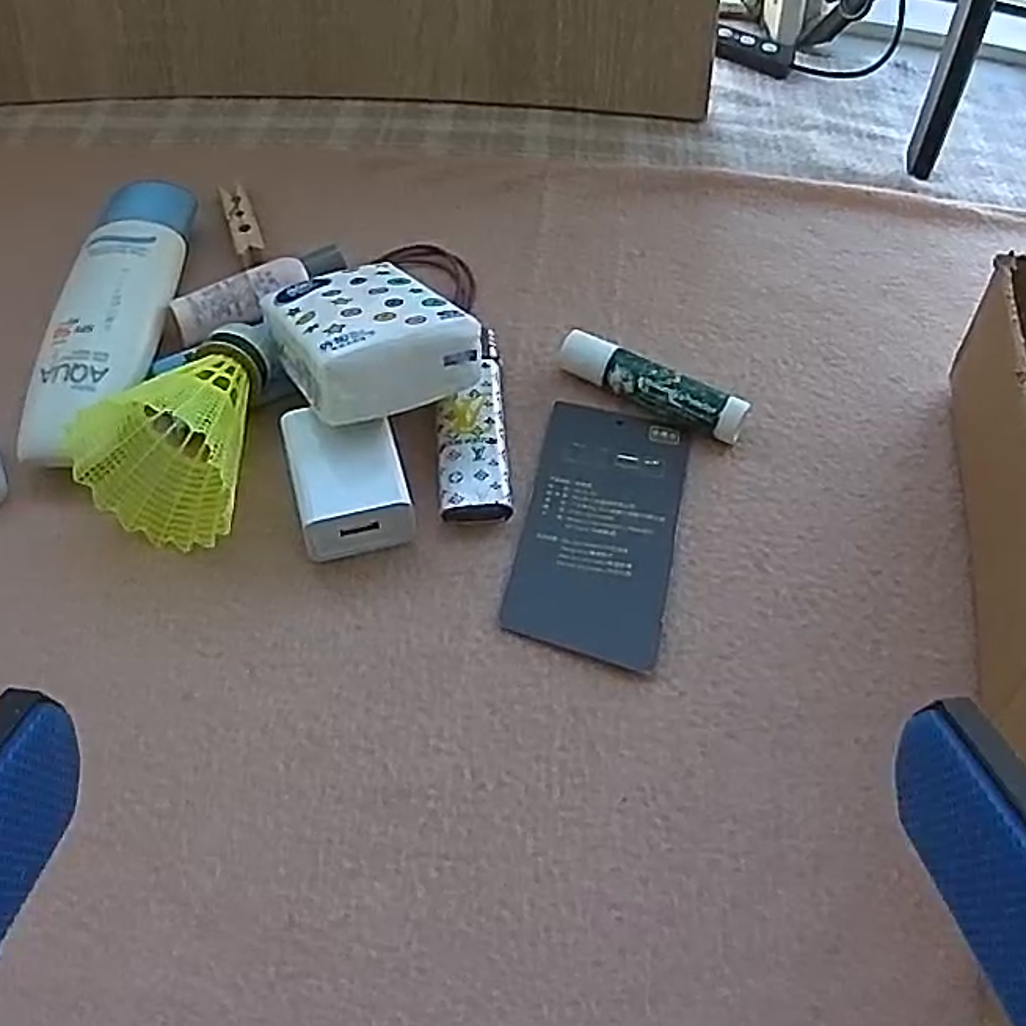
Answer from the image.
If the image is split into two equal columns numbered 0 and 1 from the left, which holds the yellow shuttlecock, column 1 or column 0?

column 0

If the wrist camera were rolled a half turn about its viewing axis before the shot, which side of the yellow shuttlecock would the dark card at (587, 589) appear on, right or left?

left

